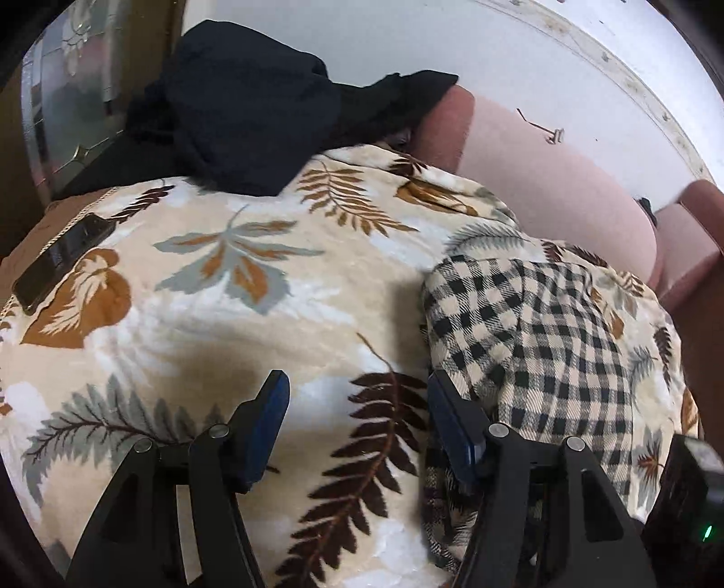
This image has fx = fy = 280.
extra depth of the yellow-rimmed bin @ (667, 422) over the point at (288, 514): yellow-rimmed bin not found
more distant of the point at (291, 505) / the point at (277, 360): the point at (277, 360)
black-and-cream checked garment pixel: (520, 326)
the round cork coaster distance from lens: not in frame
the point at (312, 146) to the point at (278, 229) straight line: 16 centimeters
